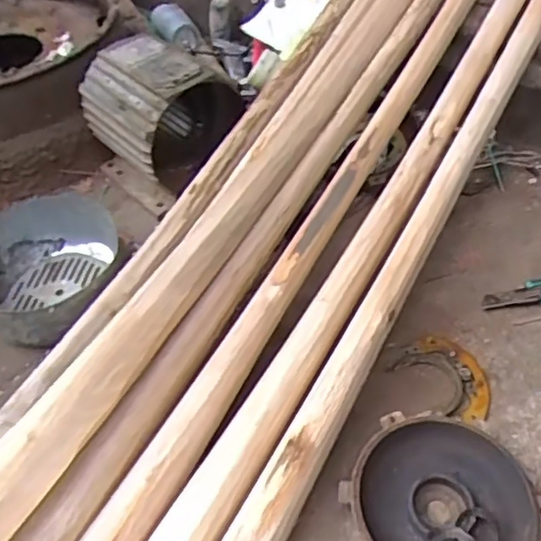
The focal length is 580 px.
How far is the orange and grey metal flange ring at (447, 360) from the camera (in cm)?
58.1
